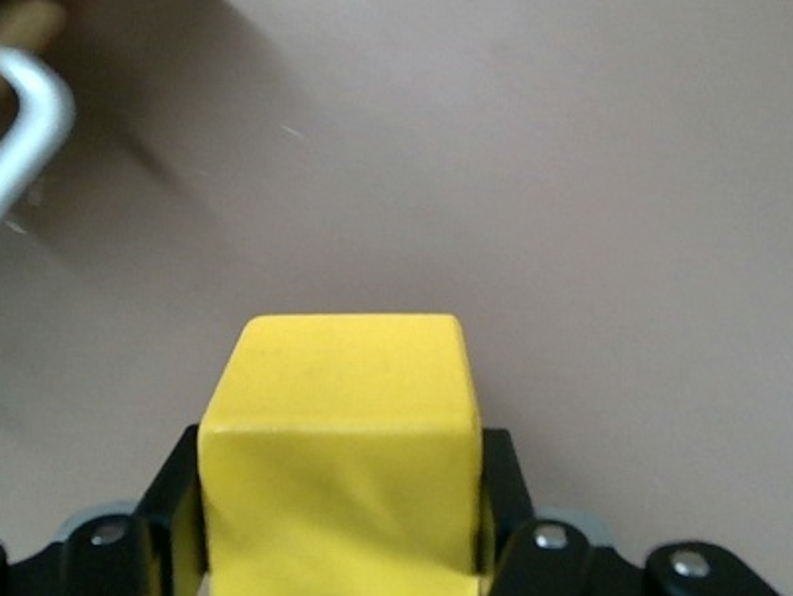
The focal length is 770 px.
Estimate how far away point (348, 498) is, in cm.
13.1
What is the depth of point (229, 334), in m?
0.428
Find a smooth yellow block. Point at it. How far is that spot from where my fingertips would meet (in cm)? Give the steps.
Where the fingertips would meet: pixel (353, 470), depth ≈ 16.4 cm
Smooth yellow block: pixel (340, 476), depth ≈ 13.1 cm
Forward = object depth − fingertip depth = 13.1 − 16.4 = -3.3 cm
Right of the fingertips ≈ 0.0 cm
Down from the fingertips ≈ -1.1 cm
Straight-line distance = √(forward² + right² + down²) = √((-3.3)² + 0.0² + (-1.1)²) = 3.5 cm
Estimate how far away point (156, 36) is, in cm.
42.3
